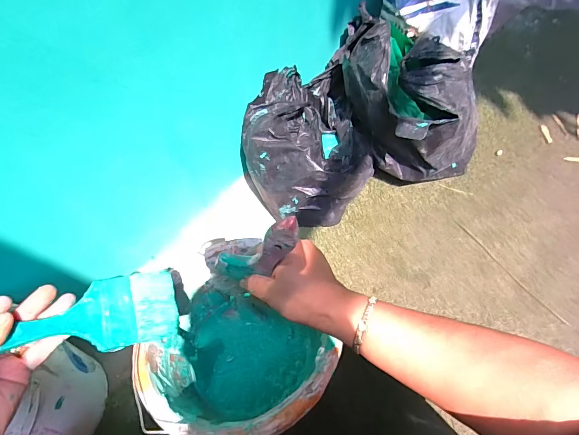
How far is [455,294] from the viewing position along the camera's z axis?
62.8cm

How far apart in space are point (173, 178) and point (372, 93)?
0.42 m

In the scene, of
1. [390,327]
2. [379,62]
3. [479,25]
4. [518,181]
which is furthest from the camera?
[518,181]

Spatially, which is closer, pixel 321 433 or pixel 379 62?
pixel 321 433

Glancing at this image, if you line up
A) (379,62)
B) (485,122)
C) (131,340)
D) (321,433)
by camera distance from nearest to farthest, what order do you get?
(131,340) < (321,433) < (379,62) < (485,122)

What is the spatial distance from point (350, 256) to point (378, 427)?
11.30 inches

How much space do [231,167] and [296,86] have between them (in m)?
0.23

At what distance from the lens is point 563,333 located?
0.58m

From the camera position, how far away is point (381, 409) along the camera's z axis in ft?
1.73

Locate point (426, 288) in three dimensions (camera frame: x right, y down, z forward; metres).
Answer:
(0.251, 0.129, 0.640)

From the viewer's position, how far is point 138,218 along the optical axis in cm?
66.8

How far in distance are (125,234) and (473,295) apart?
25.33 inches

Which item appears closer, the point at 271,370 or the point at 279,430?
the point at 279,430

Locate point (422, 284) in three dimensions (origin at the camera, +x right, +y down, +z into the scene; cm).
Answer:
(24.5, 12.4, 64.6)

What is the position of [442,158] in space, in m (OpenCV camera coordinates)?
(0.295, -0.114, 0.678)

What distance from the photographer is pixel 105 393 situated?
55.3cm

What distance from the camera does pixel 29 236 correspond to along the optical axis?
51.8cm

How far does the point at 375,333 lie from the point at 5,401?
12.39 inches

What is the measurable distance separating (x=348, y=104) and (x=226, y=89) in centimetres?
27.1

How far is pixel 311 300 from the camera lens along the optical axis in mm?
326

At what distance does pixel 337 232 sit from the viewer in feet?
2.36

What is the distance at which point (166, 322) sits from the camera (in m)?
0.37

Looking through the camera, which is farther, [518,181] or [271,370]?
[518,181]
